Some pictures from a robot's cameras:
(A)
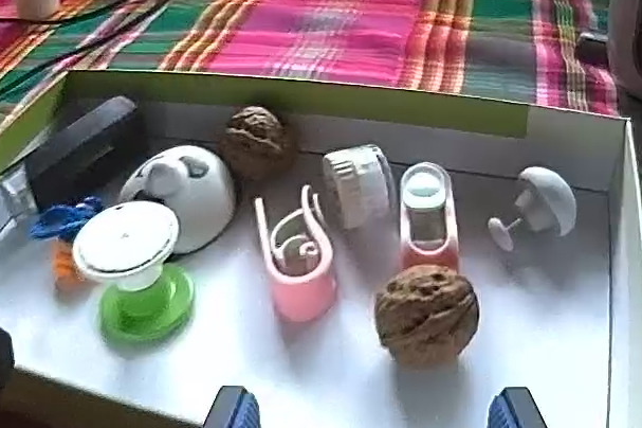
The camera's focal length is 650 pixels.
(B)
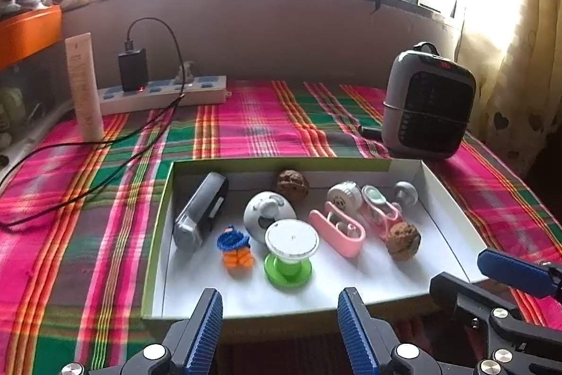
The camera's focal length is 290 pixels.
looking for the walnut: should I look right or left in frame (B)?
right
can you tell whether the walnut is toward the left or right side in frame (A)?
right
